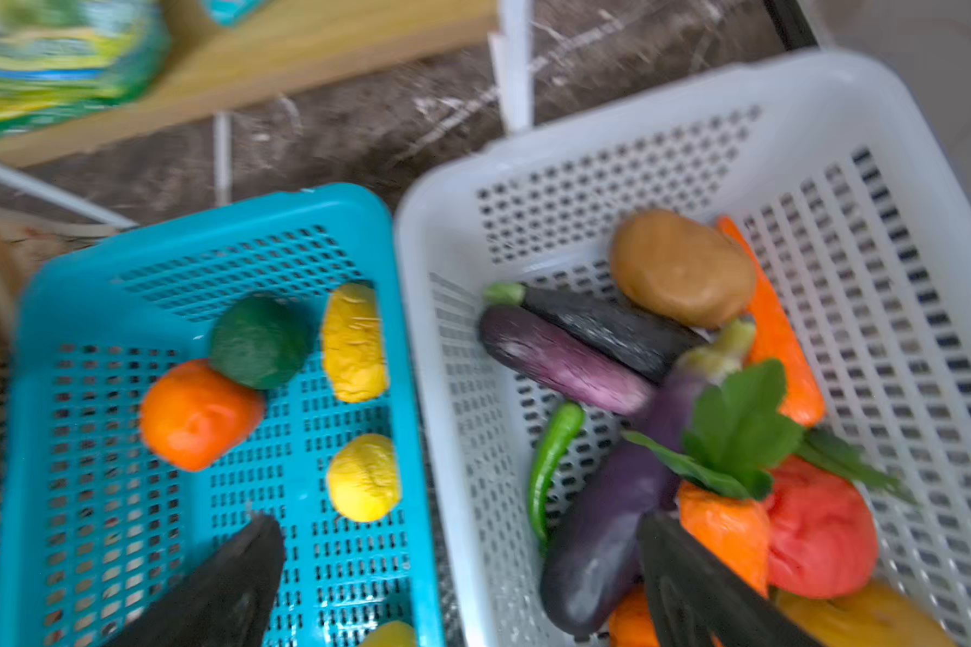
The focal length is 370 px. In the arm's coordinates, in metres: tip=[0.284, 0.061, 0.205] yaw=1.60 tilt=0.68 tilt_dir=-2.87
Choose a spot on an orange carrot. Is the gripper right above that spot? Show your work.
Orange carrot: pixel (778, 346)
Where the gripper would land: (499, 449)
Error right in the picture ≈ 0.175 m
Error up in the picture ≈ 0.061 m
Picture right, in the arm's axes = (cos(yaw), sin(yaw)) = (cos(1.60), sin(1.60)) = (-0.029, 1.000)
Picture up, in the arm's axes = (-sin(yaw), cos(yaw)) = (-1.000, -0.029)
Move = error right * picture right + error up * picture up = 0.175 * (-0.029, 1.000) + 0.061 * (-1.000, -0.029) = (-0.066, 0.173) m
Target = tip + move = (0.284, 0.061) + (-0.066, 0.173) = (0.218, 0.234) m
Distance to move = sqrt((-0.066)^2 + 0.173^2) = 0.185 m
Lined up (within 0.02 m)? 0.185 >= 0.02, so no
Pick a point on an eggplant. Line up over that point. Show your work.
Eggplant: pixel (593, 563)
Where the gripper would land: (499, 449)
Error right in the picture ≈ 0.054 m
Error up in the picture ≈ -0.060 m
Picture right, in the arm's axes = (cos(yaw), sin(yaw)) = (cos(1.60), sin(1.60)) = (-0.029, 1.000)
Picture up, in the arm's axes = (-sin(yaw), cos(yaw)) = (-1.000, -0.029)
Move = error right * picture right + error up * picture up = 0.054 * (-0.029, 1.000) + (-0.060) * (-1.000, -0.029) = (0.058, 0.056) m
Target = tip + move = (0.284, 0.061) + (0.058, 0.056) = (0.342, 0.117) m
Distance to move = sqrt(0.058^2 + 0.056^2) = 0.081 m
Already lined up (within 0.02 m)? 0.081 >= 0.02, so no
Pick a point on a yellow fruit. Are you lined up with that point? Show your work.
Yellow fruit: pixel (364, 486)
Where the gripper would land: (499, 449)
Error right in the picture ≈ -0.089 m
Error up in the picture ≈ -0.022 m
Picture right, in the arm's axes = (cos(yaw), sin(yaw)) = (cos(1.60), sin(1.60)) = (-0.029, 1.000)
Picture up, in the arm's axes = (-sin(yaw), cos(yaw)) = (-1.000, -0.029)
Move = error right * picture right + error up * picture up = -0.089 * (-0.029, 1.000) + (-0.022) * (-1.000, -0.029) = (0.025, -0.088) m
Target = tip + move = (0.284, 0.061) + (0.025, -0.088) = (0.309, -0.027) m
Distance to move = sqrt(0.025^2 + (-0.088)^2) = 0.091 m
Lined up (within 0.02 m)? 0.091 >= 0.02, so no
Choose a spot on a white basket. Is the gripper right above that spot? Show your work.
White basket: pixel (796, 144)
Where the gripper would land: (499, 449)
Error right in the picture ≈ 0.180 m
Error up in the picture ≈ 0.168 m
Picture right, in the arm's axes = (cos(yaw), sin(yaw)) = (cos(1.60), sin(1.60)) = (-0.029, 1.000)
Picture up, in the arm's axes = (-sin(yaw), cos(yaw)) = (-1.000, -0.029)
Move = error right * picture right + error up * picture up = 0.180 * (-0.029, 1.000) + 0.168 * (-1.000, -0.029) = (-0.173, 0.175) m
Target = tip + move = (0.284, 0.061) + (-0.173, 0.175) = (0.111, 0.236) m
Distance to move = sqrt((-0.173)^2 + 0.175^2) = 0.246 m
Lined up (within 0.02 m)? 0.246 >= 0.02, so no
